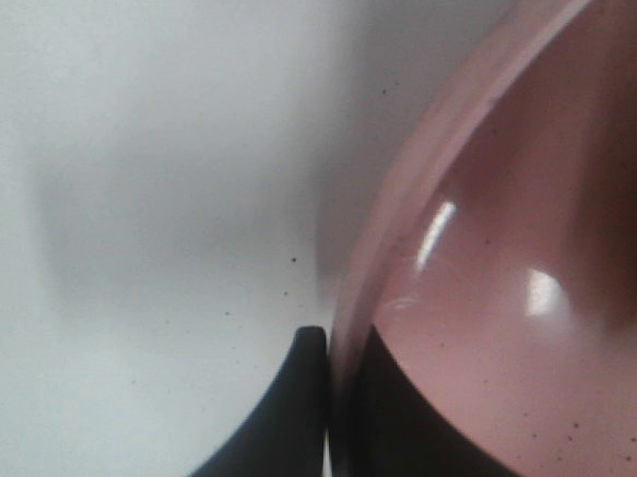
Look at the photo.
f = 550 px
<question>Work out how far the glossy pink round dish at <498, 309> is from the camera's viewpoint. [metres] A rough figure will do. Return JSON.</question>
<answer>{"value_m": 0.13}</answer>
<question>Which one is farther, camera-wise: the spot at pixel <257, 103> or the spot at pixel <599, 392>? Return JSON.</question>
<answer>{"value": "spot at pixel <599, 392>"}</answer>
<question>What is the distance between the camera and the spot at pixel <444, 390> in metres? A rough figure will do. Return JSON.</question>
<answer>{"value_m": 0.13}</answer>
